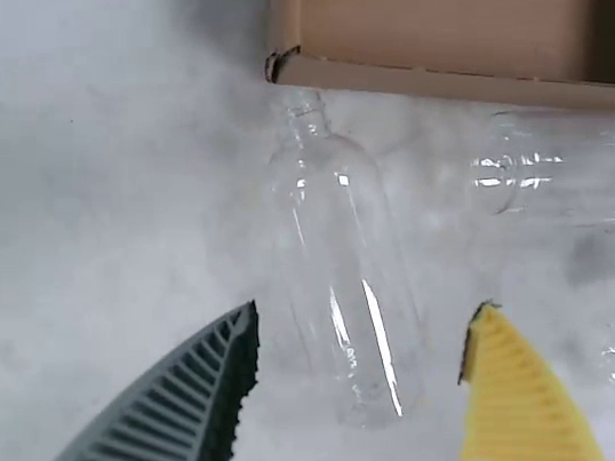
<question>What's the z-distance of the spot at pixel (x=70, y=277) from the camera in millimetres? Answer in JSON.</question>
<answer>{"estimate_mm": 188}</answer>
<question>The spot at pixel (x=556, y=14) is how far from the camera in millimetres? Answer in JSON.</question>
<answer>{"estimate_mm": 205}</answer>
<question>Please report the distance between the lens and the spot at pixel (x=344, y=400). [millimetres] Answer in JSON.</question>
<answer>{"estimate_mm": 211}</answer>
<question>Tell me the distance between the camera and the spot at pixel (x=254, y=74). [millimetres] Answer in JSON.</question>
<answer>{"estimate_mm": 193}</answer>
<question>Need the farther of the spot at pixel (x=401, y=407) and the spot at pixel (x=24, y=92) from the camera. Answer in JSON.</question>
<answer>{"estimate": "spot at pixel (x=401, y=407)"}</answer>
